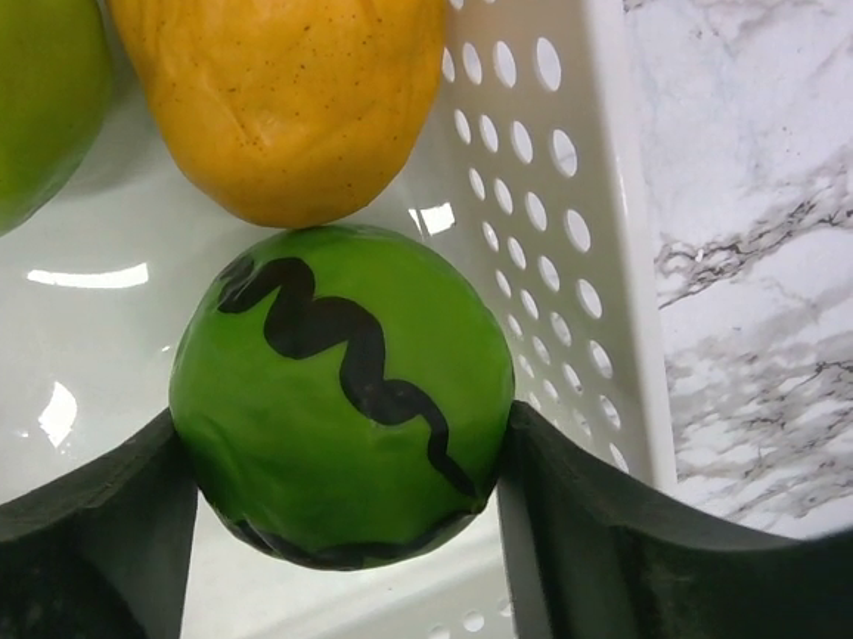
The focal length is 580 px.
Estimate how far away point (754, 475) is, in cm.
25.8
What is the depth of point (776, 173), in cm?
19.2
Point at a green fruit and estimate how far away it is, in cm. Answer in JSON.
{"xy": [340, 413], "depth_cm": 9.8}
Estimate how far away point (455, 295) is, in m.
0.112
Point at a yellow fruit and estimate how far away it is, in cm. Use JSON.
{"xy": [289, 92], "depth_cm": 9.8}
